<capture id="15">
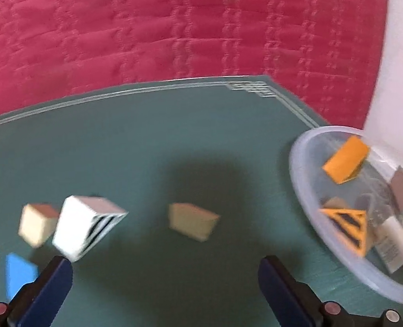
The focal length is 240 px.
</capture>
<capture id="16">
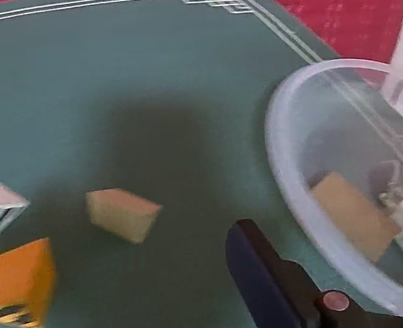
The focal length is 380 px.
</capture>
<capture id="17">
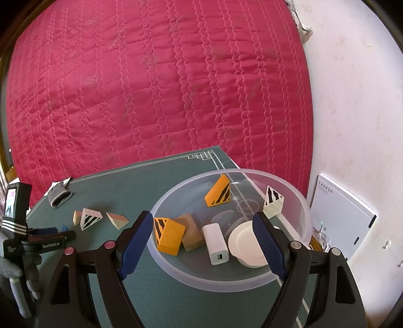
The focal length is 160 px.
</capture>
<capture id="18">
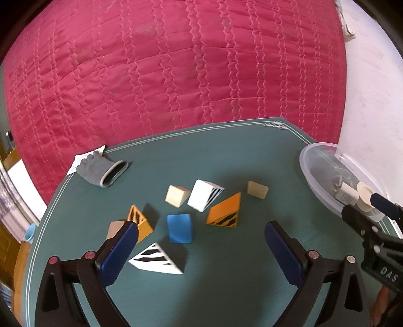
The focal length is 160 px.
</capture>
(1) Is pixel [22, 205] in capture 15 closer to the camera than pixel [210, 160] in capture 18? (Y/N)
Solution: Y.
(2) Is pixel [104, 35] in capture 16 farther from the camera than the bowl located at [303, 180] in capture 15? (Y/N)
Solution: Y.
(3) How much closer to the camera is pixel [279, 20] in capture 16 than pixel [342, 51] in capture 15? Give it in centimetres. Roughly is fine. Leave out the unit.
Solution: 12
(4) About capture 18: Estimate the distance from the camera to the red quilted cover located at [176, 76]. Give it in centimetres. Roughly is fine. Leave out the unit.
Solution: 38
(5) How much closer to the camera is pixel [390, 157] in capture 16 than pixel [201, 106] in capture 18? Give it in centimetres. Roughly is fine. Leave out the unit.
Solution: 18
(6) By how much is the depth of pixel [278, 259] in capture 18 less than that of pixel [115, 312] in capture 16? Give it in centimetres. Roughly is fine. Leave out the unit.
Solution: 9
